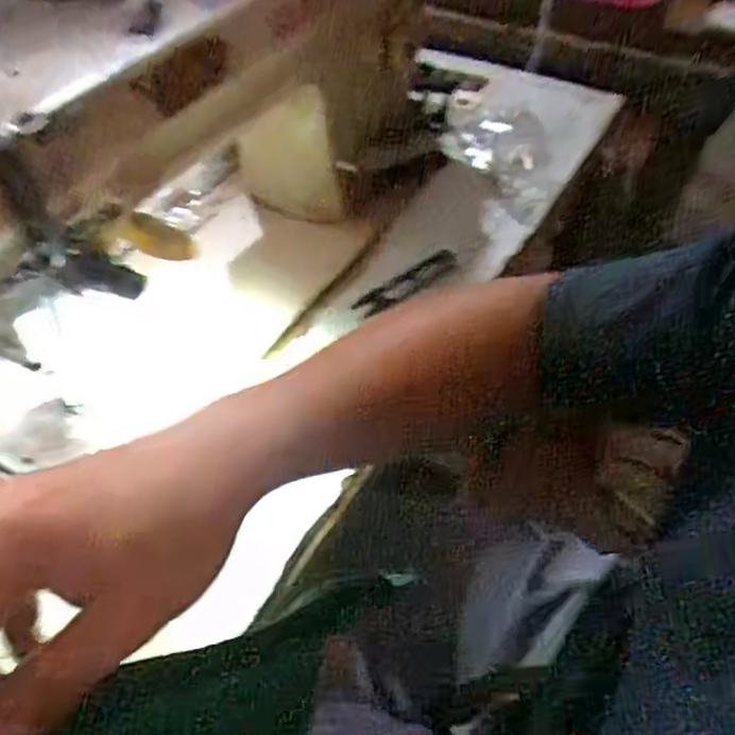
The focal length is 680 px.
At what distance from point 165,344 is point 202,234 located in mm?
109

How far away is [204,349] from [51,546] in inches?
15.01

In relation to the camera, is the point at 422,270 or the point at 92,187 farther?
the point at 422,270

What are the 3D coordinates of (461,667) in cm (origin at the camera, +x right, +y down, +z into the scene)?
(6.7, 21.4, 48.3)

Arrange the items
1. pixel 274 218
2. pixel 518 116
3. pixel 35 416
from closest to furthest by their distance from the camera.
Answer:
pixel 35 416 < pixel 274 218 < pixel 518 116

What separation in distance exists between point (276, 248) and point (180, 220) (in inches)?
4.35

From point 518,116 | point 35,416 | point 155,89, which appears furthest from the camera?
point 518,116

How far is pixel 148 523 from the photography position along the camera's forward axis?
22.9 centimetres

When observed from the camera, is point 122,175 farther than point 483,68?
No

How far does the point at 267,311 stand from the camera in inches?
23.47

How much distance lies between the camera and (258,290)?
593 mm

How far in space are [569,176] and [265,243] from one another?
11.78 inches

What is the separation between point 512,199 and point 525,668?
0.406 meters

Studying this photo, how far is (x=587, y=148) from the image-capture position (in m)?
0.693

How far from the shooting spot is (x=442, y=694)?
469 millimetres

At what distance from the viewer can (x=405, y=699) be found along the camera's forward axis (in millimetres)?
468

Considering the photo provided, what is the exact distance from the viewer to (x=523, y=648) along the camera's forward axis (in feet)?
1.584

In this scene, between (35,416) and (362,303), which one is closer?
(35,416)

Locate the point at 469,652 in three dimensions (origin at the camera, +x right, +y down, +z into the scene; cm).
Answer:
(7.4, 20.6, 48.8)

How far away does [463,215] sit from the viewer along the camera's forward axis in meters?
0.622

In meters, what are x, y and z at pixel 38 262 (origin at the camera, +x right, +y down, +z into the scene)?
(-0.181, -0.058, 0.373)

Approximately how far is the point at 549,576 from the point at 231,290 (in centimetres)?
34.5

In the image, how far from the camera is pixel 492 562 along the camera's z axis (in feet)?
1.657
